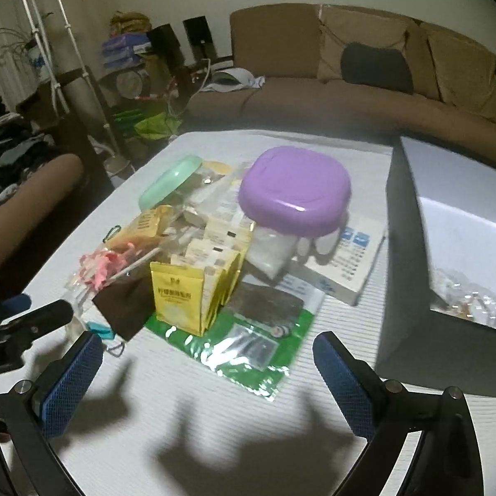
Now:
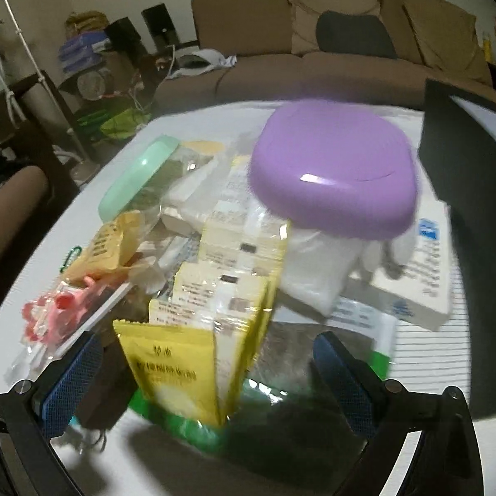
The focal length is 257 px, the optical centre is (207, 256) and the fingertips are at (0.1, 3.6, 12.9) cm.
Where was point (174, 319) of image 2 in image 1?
[184, 264]
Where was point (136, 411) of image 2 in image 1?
[148, 329]
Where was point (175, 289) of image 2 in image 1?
[187, 252]
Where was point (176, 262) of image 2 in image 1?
[189, 240]
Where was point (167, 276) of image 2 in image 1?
[182, 248]
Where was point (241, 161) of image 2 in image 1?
[236, 183]
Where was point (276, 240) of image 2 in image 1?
[247, 231]
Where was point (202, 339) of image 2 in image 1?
[197, 274]
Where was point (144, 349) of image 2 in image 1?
[165, 280]
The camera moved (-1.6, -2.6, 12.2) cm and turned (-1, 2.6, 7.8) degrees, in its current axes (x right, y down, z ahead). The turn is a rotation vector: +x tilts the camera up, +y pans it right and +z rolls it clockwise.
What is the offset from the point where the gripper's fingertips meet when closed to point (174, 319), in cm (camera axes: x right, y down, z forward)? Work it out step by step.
Match in image 1: (184, 264)
Lens distortion: small
Corrected for the turn = (184, 264) rotated by (1, -2.6, -7.8) degrees = (173, 263)
Shift in y = 263 − 319 = -56 px
Pixels from centre = 263 − 256 = 7 px
Depth = (focal length × move down − pixels from centre × move ahead) ÷ shift = (257 × (-2.6) − 7 × 12.2) ÷ (-56) = (-668.2 − 85.4) ÷ (-56) = -753.6 ÷ (-56) = 13.5 cm
Right of the camera = (x − centre x) × depth ÷ focal length = (174 − 207) × 13.5 ÷ 257 = -1.7 cm
Down from the camera = (y − centre y) × depth ÷ focal length = (319 − 256) × 13.5 ÷ 257 = 3.3 cm
From the fingertips = (right, down, depth) − fingertips = (-1.7, 3.3, 13.5) − (0.1, 3.6, 12.9) = (-1.8, -0.3, 0.6) cm
If I closed now, would that point be between the fingertips? maybe
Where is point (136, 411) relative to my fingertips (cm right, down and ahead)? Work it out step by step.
Match in image 1: (148, 329)
Lens distortion: too large to triangulate
Estimated depth ≈ 15.6 cm
Right of the camera ≈ -5.2 cm
Down from the camera ≈ 11.3 cm
From the fingertips = (right, down, depth) − fingertips = (-5.2, 11.3, 15.6) − (0.1, 3.6, 12.9) = (-5.3, 7.7, 2.7) cm
If I closed now, would that point be between the fingertips? no
